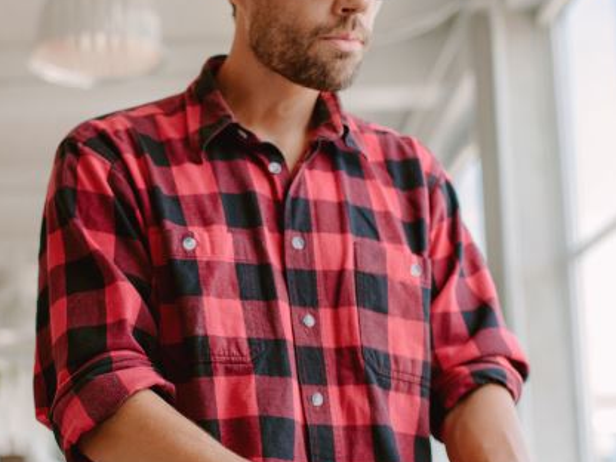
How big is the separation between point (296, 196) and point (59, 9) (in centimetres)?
245

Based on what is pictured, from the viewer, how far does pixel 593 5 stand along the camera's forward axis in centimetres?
421

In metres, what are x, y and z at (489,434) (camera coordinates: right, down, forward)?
(0.19, 0.22, 1.24)

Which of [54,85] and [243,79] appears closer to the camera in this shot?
[243,79]

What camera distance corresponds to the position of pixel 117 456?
1.06 meters

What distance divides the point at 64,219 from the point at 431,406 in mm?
489

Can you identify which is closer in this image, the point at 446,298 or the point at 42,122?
the point at 446,298

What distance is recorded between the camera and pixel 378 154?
143 cm

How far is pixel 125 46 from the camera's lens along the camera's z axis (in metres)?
3.62

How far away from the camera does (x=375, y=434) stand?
1242mm

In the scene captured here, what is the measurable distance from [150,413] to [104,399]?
45 millimetres

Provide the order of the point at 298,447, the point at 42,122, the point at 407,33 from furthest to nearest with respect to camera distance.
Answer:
the point at 42,122 → the point at 407,33 → the point at 298,447

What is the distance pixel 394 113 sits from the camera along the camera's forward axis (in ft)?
24.3

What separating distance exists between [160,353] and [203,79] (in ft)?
1.25

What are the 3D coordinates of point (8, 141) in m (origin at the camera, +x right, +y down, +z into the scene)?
(-2.10, -0.63, 7.98)

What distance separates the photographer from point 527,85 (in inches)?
187

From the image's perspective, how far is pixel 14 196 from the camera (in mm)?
9016

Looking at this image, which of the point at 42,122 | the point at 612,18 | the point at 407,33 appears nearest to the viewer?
the point at 612,18

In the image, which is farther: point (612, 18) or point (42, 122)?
point (42, 122)

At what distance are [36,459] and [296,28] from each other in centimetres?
783

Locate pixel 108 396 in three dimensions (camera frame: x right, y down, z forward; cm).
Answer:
(-18, 15, 105)

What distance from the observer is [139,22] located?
360cm

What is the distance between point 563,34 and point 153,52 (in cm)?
179
